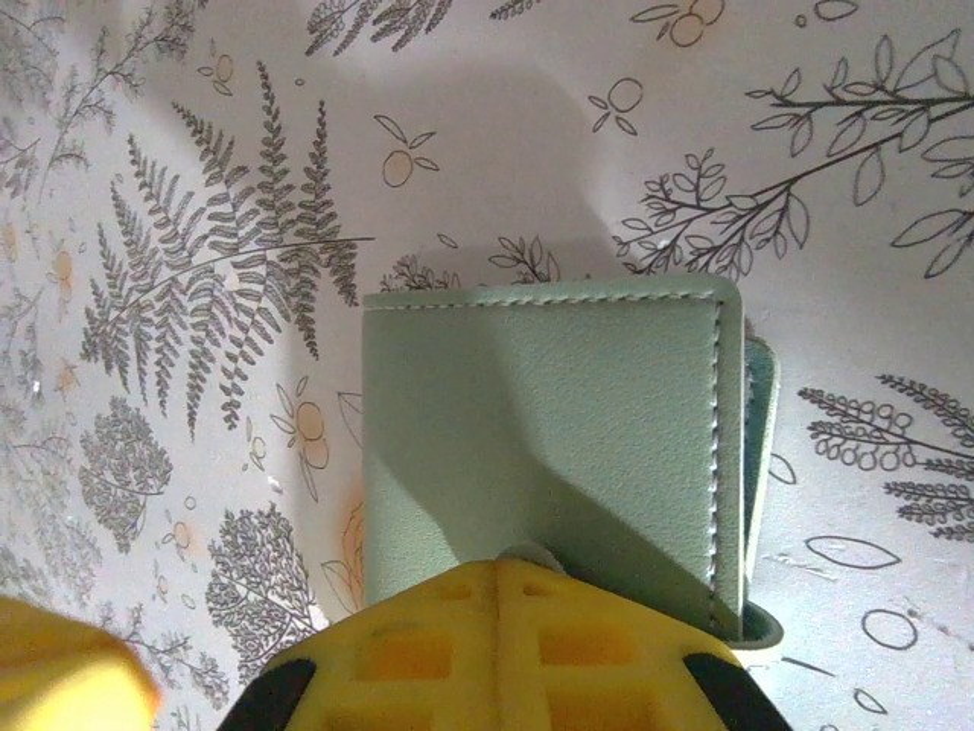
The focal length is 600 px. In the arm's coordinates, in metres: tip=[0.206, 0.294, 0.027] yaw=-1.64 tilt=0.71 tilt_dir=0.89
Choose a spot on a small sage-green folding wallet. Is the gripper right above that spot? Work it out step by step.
Small sage-green folding wallet: at (533, 434)
Going straight down, the gripper lands at: (566, 547)
Offset right in the picture ≈ 0.003 m
Offset up in the picture ≈ 0.024 m
Picture right, in the arm's axes = (cos(yaw), sin(yaw)) = (cos(-1.64), sin(-1.64)) = (-0.069, -0.998)
Picture up, in the arm's axes = (-sin(yaw), cos(yaw)) = (0.998, -0.069)
Move = offset right · picture right + offset up · picture up = 0.003 · (-0.069, -0.998) + 0.024 · (0.998, -0.069) = (0.024, -0.005) m
New position = tip + move = (0.206, 0.294) + (0.024, -0.005) = (0.230, 0.289) m
Distance to move = √(0.024² + (-0.005)²) = 0.025 m
Lined up (within 0.02 m)? 0.025 ≥ 0.02, so no
